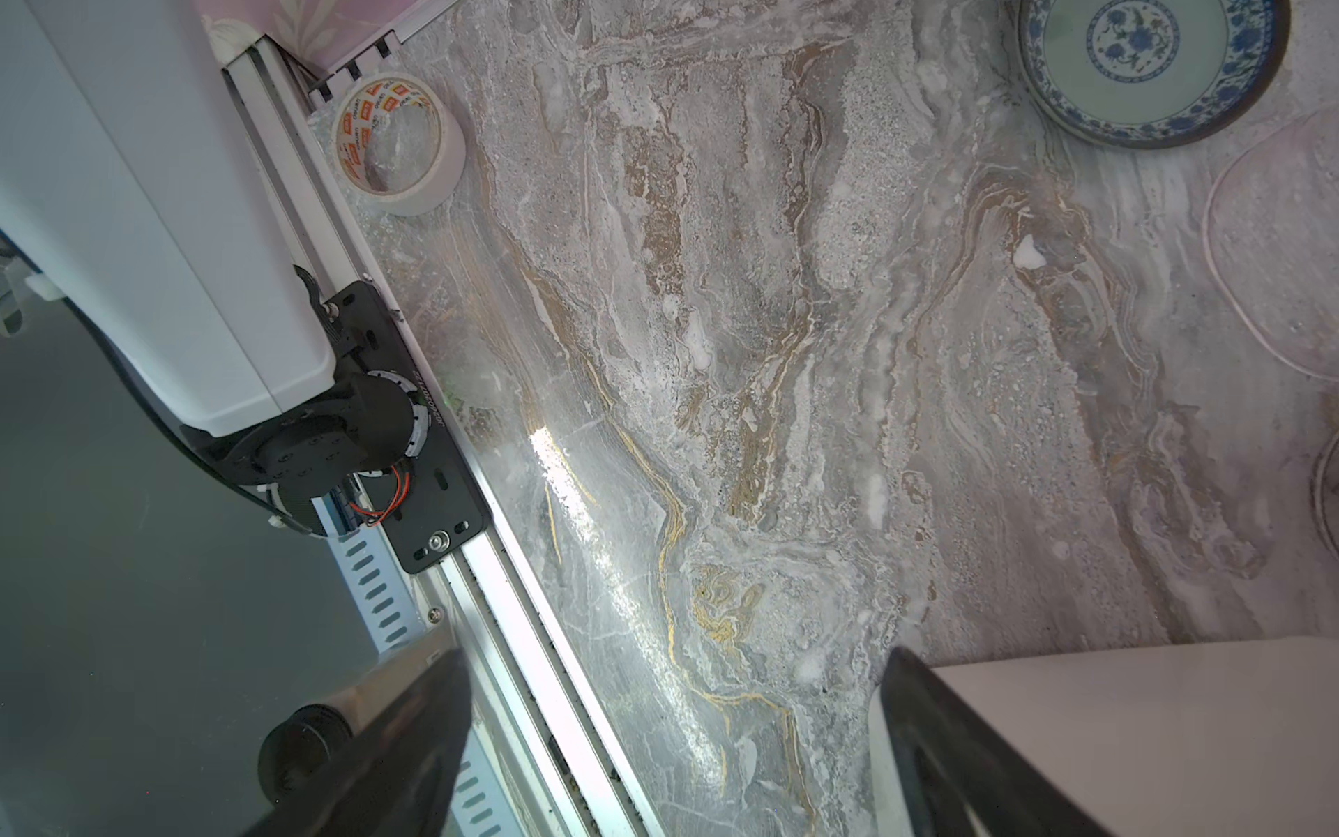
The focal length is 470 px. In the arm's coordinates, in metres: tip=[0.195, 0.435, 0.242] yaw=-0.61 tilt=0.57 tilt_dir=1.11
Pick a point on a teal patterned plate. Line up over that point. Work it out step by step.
Teal patterned plate: at (1141, 74)
Going straight down, the gripper lands at: (703, 525)
Offset right in the picture ≈ 0.283 m
Offset up in the picture ≈ 0.272 m
Picture right, in the arm's axes = (cos(yaw), sin(yaw)) = (cos(-0.61), sin(-0.61)) = (0.820, -0.573)
Picture up, in the arm's axes = (-sin(yaw), cos(yaw)) = (0.573, 0.820)
Move = offset right · picture right + offset up · picture up = 0.283 · (0.820, -0.573) + 0.272 · (0.573, 0.820) = (0.388, 0.061) m
Goal = tip + move = (0.195, 0.435) + (0.388, 0.061) = (0.583, 0.496) m
Distance to move = √(0.388² + 0.061²) = 0.393 m
Lined up already (within 0.02 m)? 0.393 ≥ 0.02, so no
